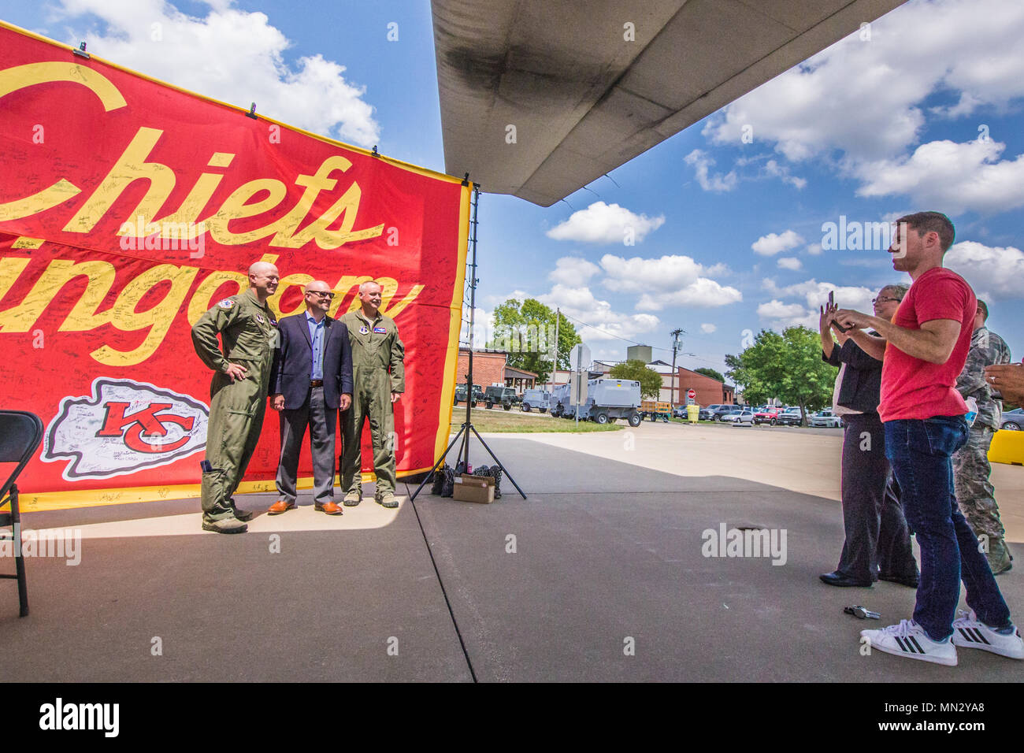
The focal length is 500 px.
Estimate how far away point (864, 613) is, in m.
2.609
